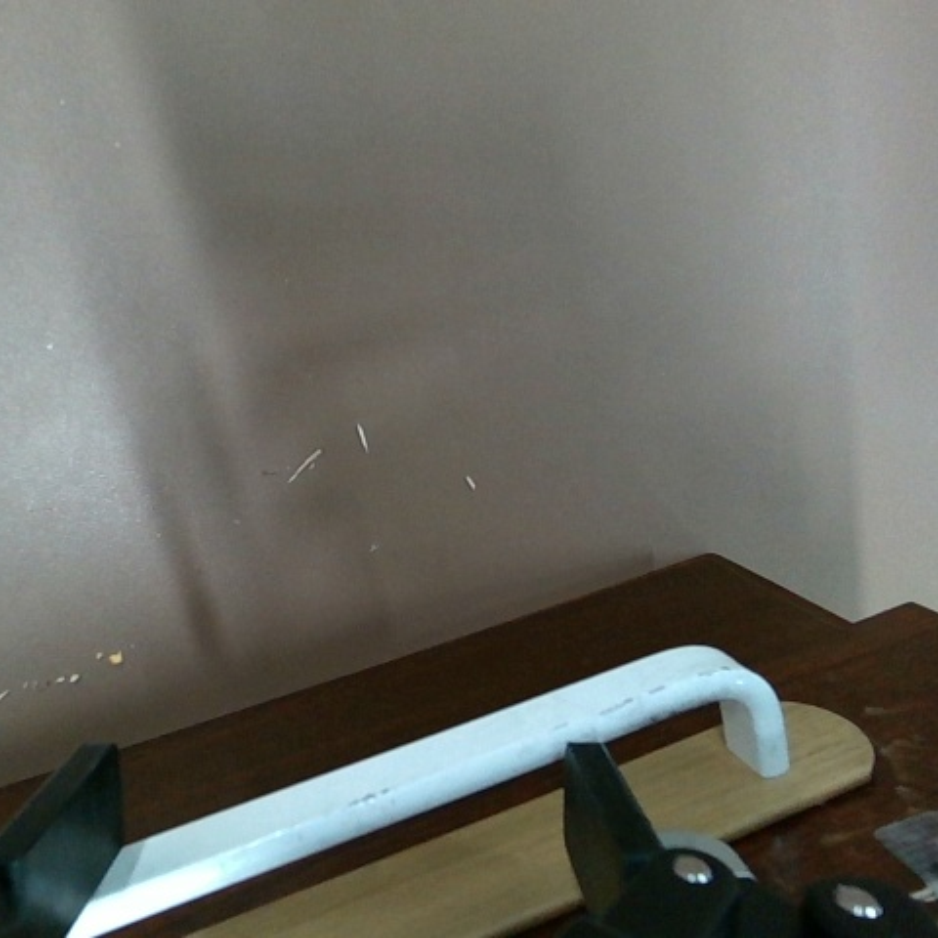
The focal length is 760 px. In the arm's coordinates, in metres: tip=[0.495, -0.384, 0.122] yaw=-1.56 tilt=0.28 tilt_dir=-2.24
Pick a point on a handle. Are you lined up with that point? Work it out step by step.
Handle: pixel (440, 774)
Where the gripper would land: (341, 763)
Gap right in the image ≈ 0.020 m
Gap up in the image ≈ -0.001 m
Image right, in the arm's axes = (cos(yaw), sin(yaw)) = (cos(-1.56), sin(-1.56)) = (0.011, -1.000)
Image up, in the arm's axes = (-sin(yaw), cos(yaw)) = (1.000, 0.011)
Move = gap right × image right + gap up × image up = 0.020 × (0.011, -1.000) + (-0.001) × (1.000, 0.011) = (-0.001, -0.020) m
Target = tip + move = (0.495, -0.384) + (-0.001, -0.020) = (0.494, -0.404) m
Length of the move = √((-0.001)² + (-0.020)²) = 0.02002 m
Lined up (within 0.02 m)? 0.02002 ≥ 0.02, so no
